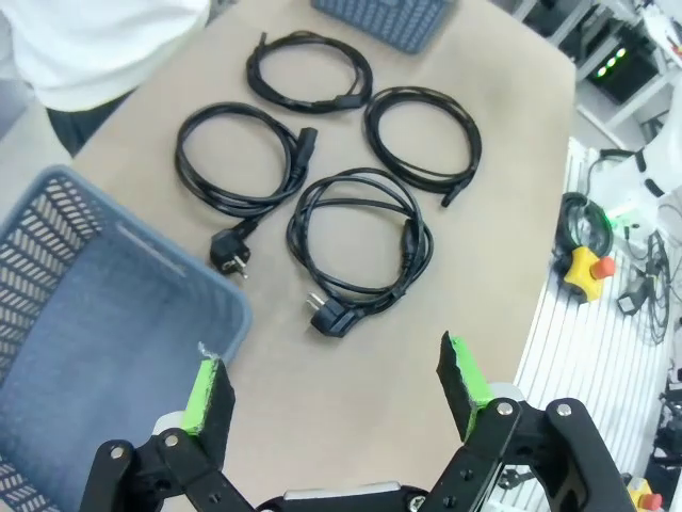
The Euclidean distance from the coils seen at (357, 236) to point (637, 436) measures 77.4cm.
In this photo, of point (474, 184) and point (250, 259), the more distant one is point (474, 184).
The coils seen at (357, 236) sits 43.2cm from the camera.
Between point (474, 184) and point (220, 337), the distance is 37.3cm.
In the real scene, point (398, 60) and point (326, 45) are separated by 11.3cm, point to point.
